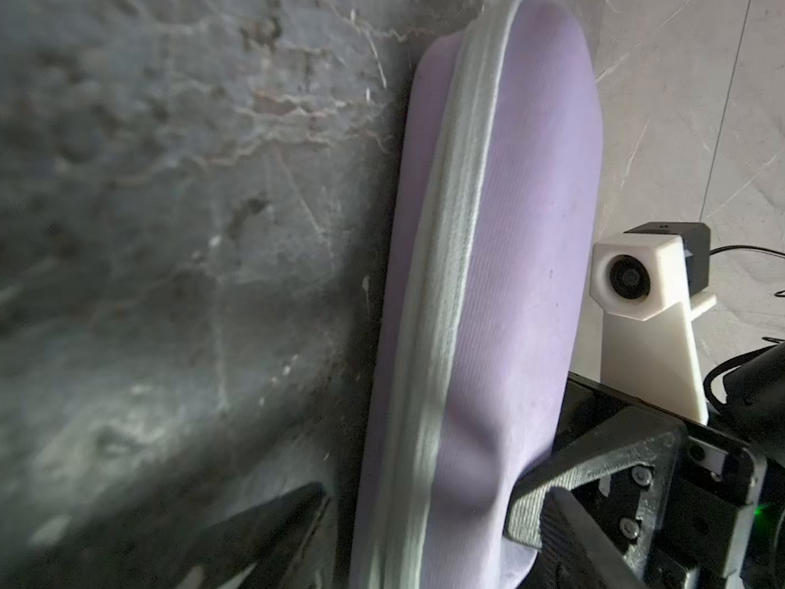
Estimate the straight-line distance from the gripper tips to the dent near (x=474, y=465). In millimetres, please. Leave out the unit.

23

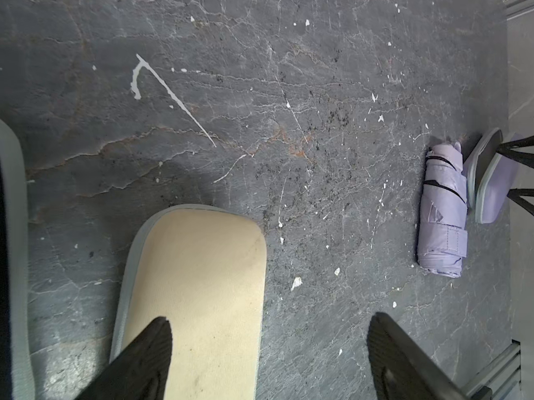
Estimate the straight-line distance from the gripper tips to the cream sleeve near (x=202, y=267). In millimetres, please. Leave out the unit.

54

